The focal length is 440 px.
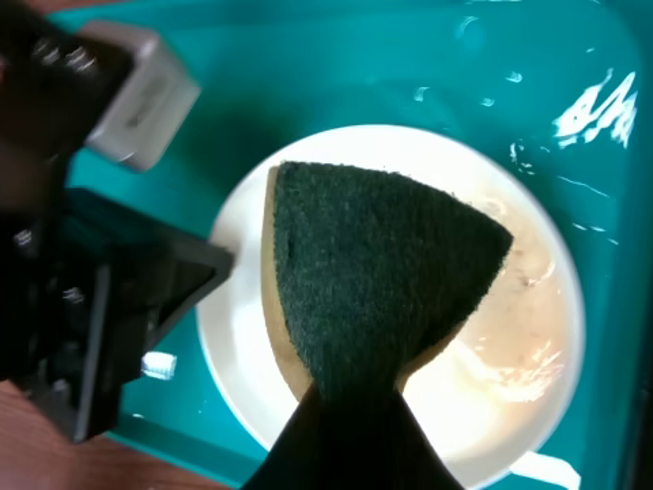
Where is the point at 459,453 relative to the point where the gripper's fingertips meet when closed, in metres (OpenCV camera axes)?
(0.060, 0.068, 0.117)

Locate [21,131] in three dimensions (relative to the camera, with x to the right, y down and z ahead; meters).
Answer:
(-0.092, -0.034, 0.137)

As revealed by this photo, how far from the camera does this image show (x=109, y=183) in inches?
12.44

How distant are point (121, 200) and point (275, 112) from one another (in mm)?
137

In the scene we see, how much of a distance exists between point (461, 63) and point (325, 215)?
153 millimetres

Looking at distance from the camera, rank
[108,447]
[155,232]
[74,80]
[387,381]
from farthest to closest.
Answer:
[108,447]
[155,232]
[74,80]
[387,381]

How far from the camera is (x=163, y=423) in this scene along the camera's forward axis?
0.328 m

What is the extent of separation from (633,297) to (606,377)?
0.039 m

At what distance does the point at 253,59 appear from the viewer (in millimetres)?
250

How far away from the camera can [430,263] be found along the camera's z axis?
8.1cm

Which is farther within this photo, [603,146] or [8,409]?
[8,409]

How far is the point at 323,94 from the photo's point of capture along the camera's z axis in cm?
23.4

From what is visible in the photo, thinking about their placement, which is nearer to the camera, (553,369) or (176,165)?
(553,369)

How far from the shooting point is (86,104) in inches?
5.22

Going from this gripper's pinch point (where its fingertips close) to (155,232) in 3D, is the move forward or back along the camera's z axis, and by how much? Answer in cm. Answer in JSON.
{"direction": "forward", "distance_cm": 6.9}

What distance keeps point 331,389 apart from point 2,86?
0.467 ft

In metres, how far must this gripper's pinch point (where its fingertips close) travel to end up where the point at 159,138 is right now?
0.112

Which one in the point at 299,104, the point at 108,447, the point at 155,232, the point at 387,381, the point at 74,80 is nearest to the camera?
the point at 387,381

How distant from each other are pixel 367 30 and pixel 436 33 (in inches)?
1.37

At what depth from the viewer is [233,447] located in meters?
0.300

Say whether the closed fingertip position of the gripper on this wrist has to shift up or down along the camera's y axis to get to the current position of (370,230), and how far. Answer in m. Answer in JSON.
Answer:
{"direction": "up", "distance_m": 0.037}

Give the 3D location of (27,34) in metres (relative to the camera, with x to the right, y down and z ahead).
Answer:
(-0.093, -0.066, 0.142)

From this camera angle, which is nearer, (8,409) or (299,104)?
(299,104)

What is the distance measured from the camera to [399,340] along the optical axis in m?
0.080

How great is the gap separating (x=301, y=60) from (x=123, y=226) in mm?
137

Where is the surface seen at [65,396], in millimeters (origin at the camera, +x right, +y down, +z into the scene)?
(-81, 48, 142)

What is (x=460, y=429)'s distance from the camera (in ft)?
0.703
